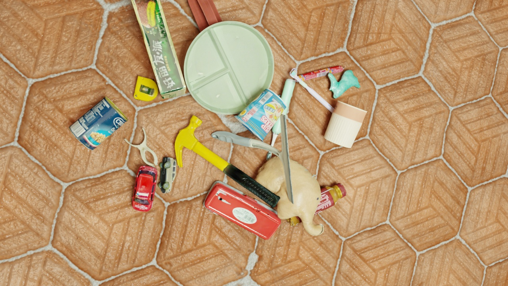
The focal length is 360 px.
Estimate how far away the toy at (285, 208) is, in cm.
92.4
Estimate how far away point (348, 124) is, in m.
0.941
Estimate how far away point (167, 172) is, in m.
0.888
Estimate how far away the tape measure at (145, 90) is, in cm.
89.4
